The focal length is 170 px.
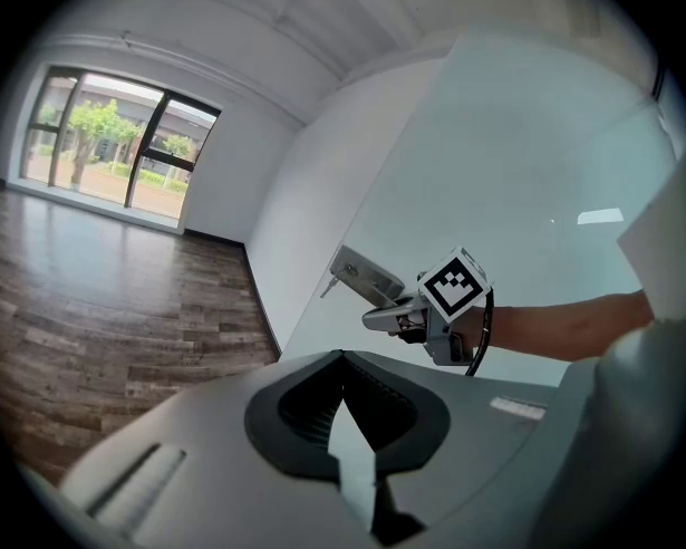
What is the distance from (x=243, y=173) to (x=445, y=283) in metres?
2.67

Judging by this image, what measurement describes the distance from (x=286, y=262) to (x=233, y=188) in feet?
5.42

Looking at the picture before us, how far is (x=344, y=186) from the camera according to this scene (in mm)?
961

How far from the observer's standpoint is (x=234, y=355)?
103.9 centimetres

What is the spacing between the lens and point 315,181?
124.3 centimetres

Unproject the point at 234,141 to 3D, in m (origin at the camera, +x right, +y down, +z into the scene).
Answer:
(-1.428, -1.742, 1.606)

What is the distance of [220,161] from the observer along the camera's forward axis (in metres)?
1.65

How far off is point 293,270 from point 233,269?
1.22m

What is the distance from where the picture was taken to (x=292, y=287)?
117.4 centimetres

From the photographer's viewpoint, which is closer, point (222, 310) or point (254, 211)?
point (222, 310)

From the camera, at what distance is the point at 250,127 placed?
1.60 metres

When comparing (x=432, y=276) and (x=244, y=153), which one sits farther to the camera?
(x=244, y=153)

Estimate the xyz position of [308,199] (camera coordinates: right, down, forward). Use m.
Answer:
(-0.278, -0.604, 1.257)

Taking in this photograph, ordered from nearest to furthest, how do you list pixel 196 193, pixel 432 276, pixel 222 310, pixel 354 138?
pixel 432 276 < pixel 354 138 < pixel 222 310 < pixel 196 193

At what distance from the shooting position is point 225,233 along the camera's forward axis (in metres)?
2.21

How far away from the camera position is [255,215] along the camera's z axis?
7.474 feet

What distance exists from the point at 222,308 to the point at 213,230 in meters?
1.47

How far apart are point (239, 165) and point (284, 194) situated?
3.314ft

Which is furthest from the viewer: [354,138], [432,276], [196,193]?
[196,193]

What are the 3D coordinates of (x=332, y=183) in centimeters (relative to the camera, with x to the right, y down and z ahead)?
(-6.9, -62.3, 105.7)

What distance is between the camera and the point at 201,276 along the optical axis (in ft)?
4.84

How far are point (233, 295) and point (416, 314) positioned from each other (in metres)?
1.80

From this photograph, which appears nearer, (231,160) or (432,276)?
(432,276)
